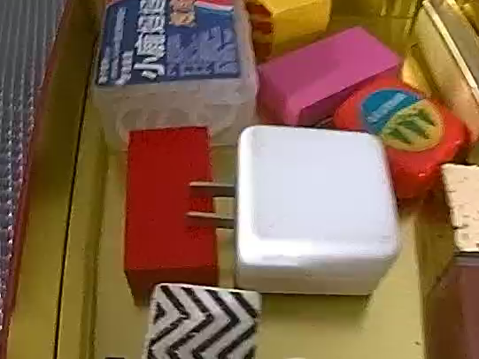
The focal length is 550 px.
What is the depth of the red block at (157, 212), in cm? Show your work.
True size ≈ 3.0 cm
Edges: (125, 215), (212, 209)
Size in the image = √((212 - 125)² + (215 - 209)²) = 87 px
Distance from the camera = focal length × true size / size in the image = 550 × 3.0 / 87 = 19.0 cm
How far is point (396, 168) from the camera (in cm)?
19.0
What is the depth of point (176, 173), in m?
0.191
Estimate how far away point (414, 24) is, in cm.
25.5
